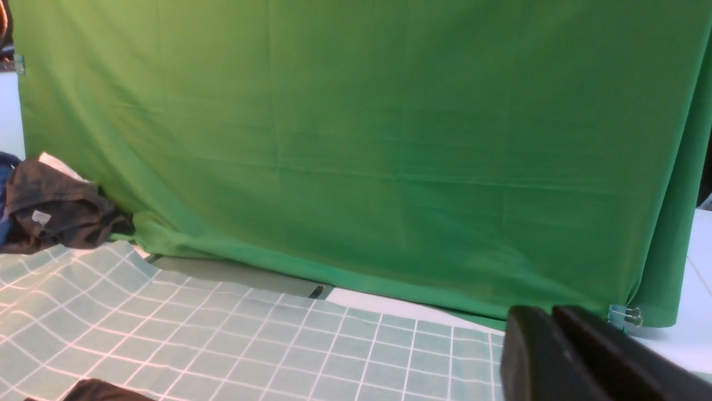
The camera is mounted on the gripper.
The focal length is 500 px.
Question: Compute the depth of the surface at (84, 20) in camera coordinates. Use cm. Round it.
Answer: 77 centimeters.

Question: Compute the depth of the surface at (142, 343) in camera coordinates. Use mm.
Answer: 578 millimeters.

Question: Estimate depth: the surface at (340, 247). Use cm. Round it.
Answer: 75 centimeters.

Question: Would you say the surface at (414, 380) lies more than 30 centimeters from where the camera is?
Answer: Yes.

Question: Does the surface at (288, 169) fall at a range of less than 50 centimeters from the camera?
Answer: No.

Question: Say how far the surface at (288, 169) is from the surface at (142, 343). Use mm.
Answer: 298 millimeters.

